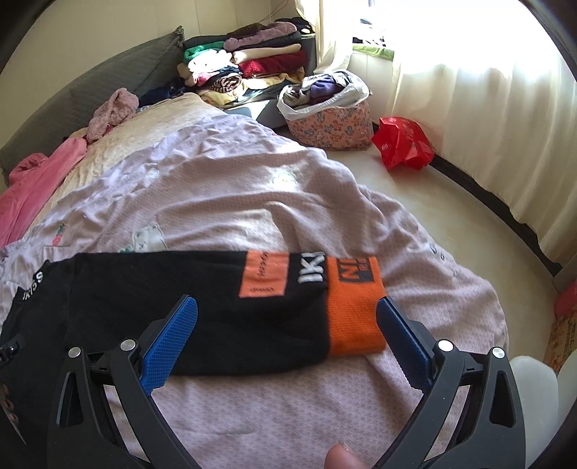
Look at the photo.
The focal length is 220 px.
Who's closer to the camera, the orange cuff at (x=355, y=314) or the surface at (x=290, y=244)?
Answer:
I'd say the orange cuff at (x=355, y=314).
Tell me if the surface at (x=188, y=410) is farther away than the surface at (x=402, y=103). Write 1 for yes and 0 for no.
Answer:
0
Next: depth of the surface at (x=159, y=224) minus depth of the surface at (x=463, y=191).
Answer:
About -73.7 cm.
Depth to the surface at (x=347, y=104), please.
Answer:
That's 106.8 cm.
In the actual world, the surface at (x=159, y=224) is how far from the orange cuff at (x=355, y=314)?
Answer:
About 25.9 cm, straight-line.
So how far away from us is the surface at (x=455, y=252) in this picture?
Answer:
It's 76.9 cm away.
